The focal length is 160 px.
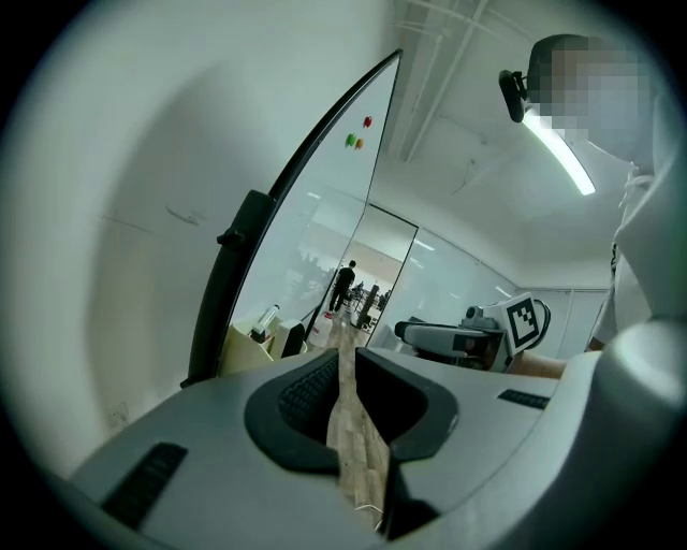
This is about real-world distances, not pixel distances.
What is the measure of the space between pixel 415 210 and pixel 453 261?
3.418 ft

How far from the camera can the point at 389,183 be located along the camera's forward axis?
244.2 cm

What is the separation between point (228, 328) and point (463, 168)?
10.783 feet

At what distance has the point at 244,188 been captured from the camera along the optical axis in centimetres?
13.6

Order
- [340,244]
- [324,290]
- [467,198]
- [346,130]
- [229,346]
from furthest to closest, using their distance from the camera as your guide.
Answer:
[467,198] → [324,290] → [340,244] → [346,130] → [229,346]

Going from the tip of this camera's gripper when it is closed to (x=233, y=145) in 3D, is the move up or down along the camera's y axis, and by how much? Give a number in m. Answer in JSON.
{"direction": "up", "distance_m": 0.156}

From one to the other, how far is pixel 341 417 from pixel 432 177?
355.7 centimetres

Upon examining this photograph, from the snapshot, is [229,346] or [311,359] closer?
[311,359]

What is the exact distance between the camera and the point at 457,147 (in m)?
1.765

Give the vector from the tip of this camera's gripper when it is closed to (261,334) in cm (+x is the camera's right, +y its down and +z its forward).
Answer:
(-11.2, 2.4, 7.1)

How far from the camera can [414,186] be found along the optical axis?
95.11 inches

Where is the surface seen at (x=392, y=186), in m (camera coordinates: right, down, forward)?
(0.783, -1.431, 2.438)

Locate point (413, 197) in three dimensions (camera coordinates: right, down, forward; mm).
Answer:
(1136, -1252, 2419)

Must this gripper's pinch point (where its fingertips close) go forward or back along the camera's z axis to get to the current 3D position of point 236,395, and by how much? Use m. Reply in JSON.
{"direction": "back", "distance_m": 0.060}

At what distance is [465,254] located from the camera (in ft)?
7.681

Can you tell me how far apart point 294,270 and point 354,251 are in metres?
3.034

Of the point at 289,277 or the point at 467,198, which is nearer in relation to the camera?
the point at 289,277

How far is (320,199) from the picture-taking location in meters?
0.316

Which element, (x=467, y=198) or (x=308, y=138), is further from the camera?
(x=467, y=198)

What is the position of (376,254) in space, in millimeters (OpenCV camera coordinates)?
(649, -390, 3311)

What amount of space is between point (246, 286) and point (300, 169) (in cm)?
17.1

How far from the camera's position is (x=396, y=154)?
2.258 m

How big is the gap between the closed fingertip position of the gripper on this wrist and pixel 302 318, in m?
0.718

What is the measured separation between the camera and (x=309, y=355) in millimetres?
95

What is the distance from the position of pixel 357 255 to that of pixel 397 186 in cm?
152.8

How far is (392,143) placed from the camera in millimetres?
2104

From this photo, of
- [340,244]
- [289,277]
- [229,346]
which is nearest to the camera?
[229,346]
